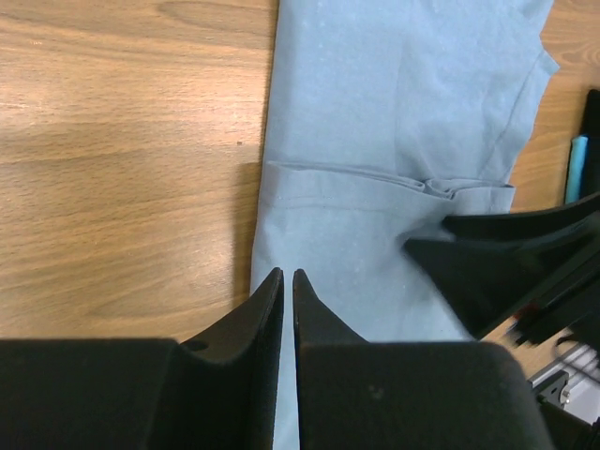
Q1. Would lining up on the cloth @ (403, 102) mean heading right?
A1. Yes

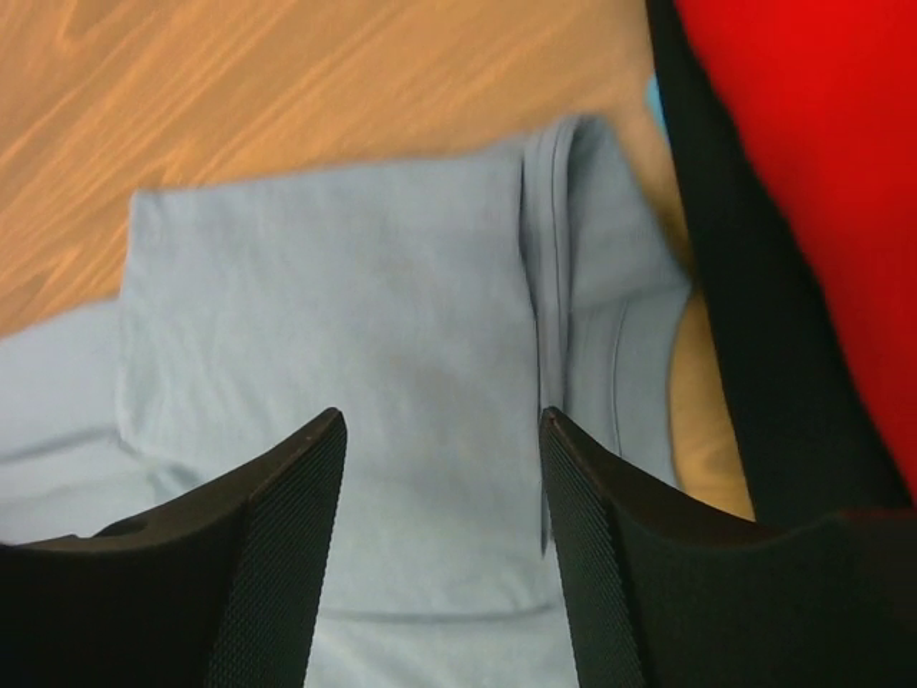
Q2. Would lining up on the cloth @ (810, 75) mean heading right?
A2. Yes

